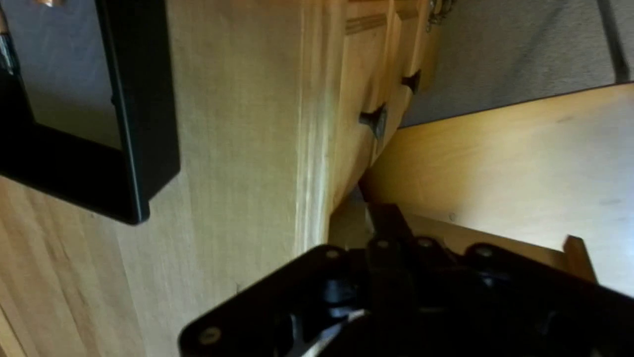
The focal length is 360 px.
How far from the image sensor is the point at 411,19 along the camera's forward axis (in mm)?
388

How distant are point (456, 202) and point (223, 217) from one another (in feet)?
1.329

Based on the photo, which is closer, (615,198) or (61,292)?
(61,292)

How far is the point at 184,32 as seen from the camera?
20.5cm

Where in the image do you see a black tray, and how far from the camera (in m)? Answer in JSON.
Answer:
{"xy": [153, 134], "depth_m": 0.217}

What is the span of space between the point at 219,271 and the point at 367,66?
0.641 ft

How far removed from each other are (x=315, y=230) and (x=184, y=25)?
0.466 ft

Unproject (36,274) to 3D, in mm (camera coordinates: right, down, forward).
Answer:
(-335, 112, 431)

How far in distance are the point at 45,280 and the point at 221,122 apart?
368 mm

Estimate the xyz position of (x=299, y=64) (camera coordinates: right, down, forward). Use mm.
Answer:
(-10, -59, 186)

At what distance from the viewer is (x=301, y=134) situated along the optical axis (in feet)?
0.662

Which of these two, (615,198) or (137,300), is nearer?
(137,300)

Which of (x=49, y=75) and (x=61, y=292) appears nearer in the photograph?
(x=49, y=75)

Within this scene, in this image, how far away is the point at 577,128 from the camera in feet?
1.529

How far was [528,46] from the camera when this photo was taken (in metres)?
0.759

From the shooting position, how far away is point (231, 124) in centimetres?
22.0

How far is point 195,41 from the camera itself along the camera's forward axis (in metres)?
0.205

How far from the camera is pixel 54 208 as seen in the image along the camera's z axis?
34.9 cm
